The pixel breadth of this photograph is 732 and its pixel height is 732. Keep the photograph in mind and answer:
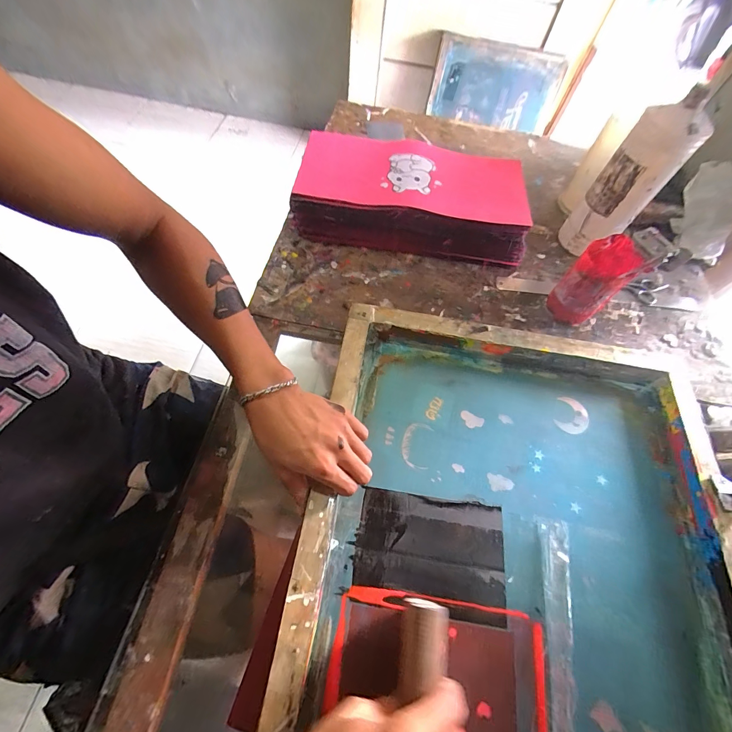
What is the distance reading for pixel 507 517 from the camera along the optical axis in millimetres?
394

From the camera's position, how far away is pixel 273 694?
0.278 meters

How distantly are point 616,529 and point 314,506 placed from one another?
33.9cm

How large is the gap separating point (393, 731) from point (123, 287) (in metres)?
0.830

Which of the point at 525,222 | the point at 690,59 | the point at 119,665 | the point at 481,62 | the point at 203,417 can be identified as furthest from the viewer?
the point at 690,59

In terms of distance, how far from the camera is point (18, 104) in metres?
0.223

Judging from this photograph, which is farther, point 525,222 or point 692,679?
point 525,222

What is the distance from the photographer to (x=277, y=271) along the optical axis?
535 mm

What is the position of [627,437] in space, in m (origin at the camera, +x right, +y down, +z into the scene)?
(0.336, 0.092, 0.449)

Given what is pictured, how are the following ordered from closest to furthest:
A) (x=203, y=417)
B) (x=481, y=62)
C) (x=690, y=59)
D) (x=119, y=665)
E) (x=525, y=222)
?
(x=119, y=665)
(x=203, y=417)
(x=525, y=222)
(x=481, y=62)
(x=690, y=59)

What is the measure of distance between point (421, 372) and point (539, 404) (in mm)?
158

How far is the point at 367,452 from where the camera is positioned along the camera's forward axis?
1.154ft

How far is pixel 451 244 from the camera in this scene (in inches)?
21.20

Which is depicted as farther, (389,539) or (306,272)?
(306,272)

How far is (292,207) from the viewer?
20.71 inches

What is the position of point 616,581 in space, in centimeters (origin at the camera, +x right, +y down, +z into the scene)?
(26.4, 22.7, 36.9)

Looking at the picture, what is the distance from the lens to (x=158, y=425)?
1.403 ft

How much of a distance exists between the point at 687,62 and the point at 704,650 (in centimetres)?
244.1

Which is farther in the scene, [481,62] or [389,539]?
[481,62]

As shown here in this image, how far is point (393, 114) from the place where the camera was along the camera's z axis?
78.4 cm

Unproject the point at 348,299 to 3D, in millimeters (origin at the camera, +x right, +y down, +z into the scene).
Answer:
(-26, -100, 523)

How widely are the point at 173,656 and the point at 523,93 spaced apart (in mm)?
1570

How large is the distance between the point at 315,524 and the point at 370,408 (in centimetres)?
15.3
